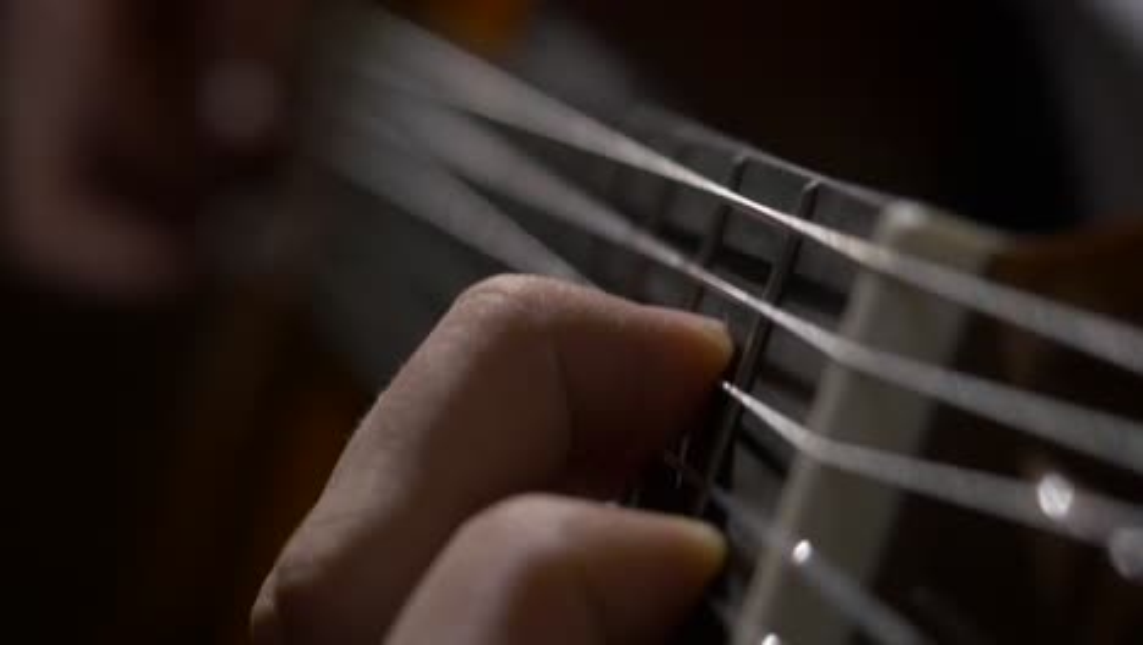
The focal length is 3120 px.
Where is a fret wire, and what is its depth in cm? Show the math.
Location: (763, 328)
Endpoints: (699, 506), (814, 182)
Size in the image = √((814 - 699)² + (506 - 182)²) = 344 px
True size ≈ 3.2 cm
Depth = focal length · true size / size in the image = 3120 · 3.2 / 344 = 29.0 cm
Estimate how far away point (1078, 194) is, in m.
0.328
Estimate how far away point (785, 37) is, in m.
0.379
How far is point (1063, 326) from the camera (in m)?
0.248
